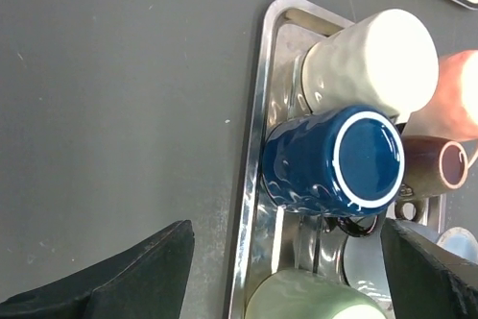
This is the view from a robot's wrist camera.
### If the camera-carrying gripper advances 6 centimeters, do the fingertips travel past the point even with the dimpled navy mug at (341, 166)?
No.

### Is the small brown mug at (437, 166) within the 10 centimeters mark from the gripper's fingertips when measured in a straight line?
No.

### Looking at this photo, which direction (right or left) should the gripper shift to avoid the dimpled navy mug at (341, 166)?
left

